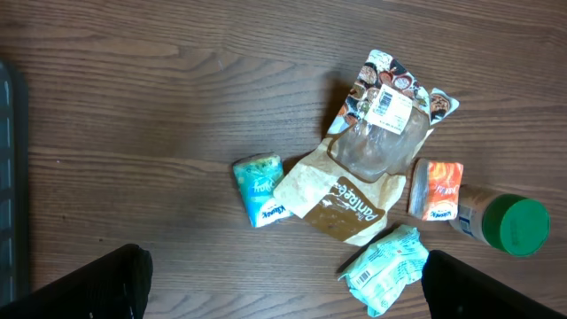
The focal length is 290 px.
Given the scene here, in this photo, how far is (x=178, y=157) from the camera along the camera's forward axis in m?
0.324

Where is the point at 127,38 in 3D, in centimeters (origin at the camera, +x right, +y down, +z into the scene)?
(-16.8, -13.0, 30.3)

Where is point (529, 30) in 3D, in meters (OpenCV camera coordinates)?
(0.333, -0.177, 0.389)

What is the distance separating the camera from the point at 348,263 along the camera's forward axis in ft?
1.229

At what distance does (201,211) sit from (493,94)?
0.412 metres

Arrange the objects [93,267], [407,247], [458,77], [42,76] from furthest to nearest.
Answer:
[458,77] → [407,247] → [42,76] → [93,267]

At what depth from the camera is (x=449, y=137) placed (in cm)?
38.3

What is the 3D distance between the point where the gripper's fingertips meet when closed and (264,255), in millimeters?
272

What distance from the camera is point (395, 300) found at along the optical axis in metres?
0.393

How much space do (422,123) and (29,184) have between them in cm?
42.9

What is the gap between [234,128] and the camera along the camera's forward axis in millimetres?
332

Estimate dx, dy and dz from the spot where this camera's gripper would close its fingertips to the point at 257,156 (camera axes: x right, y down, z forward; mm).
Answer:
(-31, -39, 237)

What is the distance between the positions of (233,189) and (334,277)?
0.576ft

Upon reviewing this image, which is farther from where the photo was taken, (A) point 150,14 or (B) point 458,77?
(B) point 458,77

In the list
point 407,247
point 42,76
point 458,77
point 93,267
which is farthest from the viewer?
point 458,77

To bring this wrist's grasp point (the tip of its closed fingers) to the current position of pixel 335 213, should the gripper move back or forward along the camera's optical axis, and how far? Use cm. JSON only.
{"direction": "forward", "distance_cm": 21.6}

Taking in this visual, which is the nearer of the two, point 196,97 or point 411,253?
point 196,97

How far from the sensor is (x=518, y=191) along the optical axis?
0.411 metres

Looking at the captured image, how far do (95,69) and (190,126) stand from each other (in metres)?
0.112

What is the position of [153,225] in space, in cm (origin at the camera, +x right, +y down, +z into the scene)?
(-14.9, 7.4, 32.6)

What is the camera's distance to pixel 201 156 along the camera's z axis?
1.077 feet

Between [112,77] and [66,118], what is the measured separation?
6.4 centimetres

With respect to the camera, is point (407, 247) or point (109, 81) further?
point (407, 247)

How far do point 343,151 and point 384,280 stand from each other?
0.175m

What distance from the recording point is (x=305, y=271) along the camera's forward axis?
1.197 feet

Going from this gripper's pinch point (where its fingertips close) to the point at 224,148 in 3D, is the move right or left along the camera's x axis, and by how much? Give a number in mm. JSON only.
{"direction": "left", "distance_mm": 68}

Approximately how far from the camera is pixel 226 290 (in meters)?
0.349
